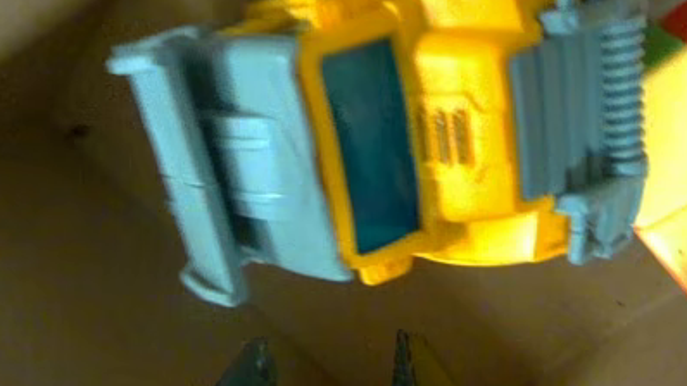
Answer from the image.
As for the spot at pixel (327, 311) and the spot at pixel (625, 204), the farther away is the spot at pixel (327, 311).
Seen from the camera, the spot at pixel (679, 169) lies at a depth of 0.10 m.
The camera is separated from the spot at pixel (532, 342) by 0.18 m.
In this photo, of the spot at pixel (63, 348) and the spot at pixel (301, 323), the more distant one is the spot at pixel (301, 323).
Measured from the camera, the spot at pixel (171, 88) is 0.08 m away.
